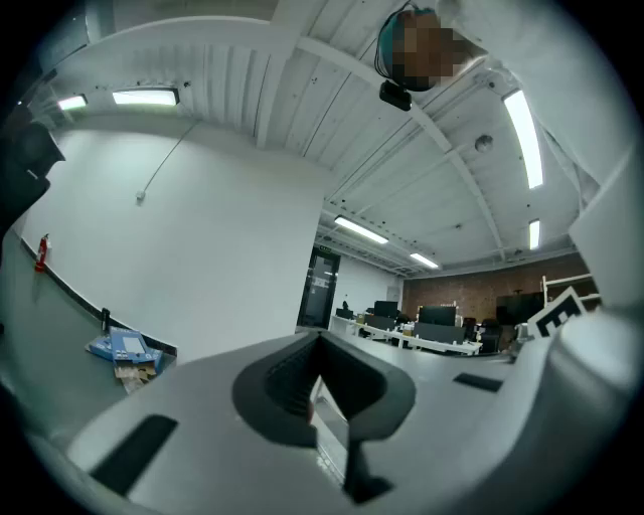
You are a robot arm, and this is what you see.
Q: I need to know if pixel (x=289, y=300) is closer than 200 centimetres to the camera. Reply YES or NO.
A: YES
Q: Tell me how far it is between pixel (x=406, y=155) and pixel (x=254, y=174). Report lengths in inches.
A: Somewhere around 68.1 inches.
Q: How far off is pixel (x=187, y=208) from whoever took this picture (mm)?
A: 1078 millimetres or so.
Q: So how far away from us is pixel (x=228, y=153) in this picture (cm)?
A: It's roughly 130.8 centimetres from the lens.
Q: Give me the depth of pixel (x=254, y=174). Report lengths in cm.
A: Its depth is about 141.1 centimetres.
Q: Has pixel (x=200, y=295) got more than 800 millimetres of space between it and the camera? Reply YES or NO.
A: YES
